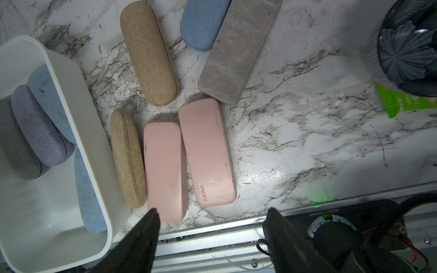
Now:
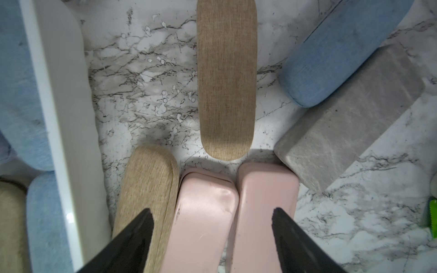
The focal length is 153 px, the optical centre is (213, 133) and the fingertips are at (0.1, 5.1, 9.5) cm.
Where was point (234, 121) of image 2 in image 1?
[155, 76]
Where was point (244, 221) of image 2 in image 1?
[188, 142]
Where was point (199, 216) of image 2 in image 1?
[157, 147]
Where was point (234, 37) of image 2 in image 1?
[139, 29]
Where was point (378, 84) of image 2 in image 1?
[242, 8]
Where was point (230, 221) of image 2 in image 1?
[179, 144]
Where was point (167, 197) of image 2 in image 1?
[125, 132]
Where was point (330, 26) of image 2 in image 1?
out of view
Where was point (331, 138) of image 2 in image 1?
[223, 60]
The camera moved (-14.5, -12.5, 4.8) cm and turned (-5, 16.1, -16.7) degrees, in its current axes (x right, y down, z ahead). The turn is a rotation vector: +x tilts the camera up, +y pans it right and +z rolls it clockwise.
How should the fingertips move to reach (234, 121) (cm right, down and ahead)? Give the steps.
Same point in image 1: (155, 76)
Lens distortion: small
Without the rotation = (155, 76) rotated by (5, -16.1, 16.7) degrees = (121, 26)
Parallax in x = 121 − 234 = -113 px
Pixels from centre = 121 − 213 = -92 px
Depth = (focal length × move right − pixels from centre × move ahead) / parallax = (153 × (-14.5) − (-92) × 4.8) / (-113) = (-2218.5 − (-441.6)) / (-113) = -1776.9 / (-113) = 15.7 cm
Right of the camera ≈ 2.1 cm
Down from the camera ≈ -1.1 cm
Offset = (right, down, depth) − fingertips = (2.1, -1.1, 15.7) − (0.1, 5.1, 9.5) = (2.0, -6.2, 6.2) cm
Is that point where the fingertips would close? no
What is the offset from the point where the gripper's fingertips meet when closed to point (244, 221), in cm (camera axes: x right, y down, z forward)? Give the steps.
Same point in image 1: (188, 142)
Lens distortion: small
Without the rotation = (188, 142) rotated by (5, -16.1, 16.7) degrees = (141, 114)
Parallax in y = 114 − 221 = -107 px
Pixels from centre = 114 − 133 = -19 px
Depth = (focal length × move down − pixels from centre × move ahead) / parallax = (153 × (-12.5) − (-19) × 4.8) / (-107) = (-1912.5 − (-91.2)) / (-107) = -1821.3 / (-107) = 17.0 cm
Right of the camera ≈ 3.5 cm
Down from the camera ≈ 9.2 cm
Offset = (right, down, depth) − fingertips = (3.5, 9.2, 17.0) − (0.1, 5.1, 9.5) = (3.4, 4.1, 7.5) cm
Is that point where the fingertips would close? no
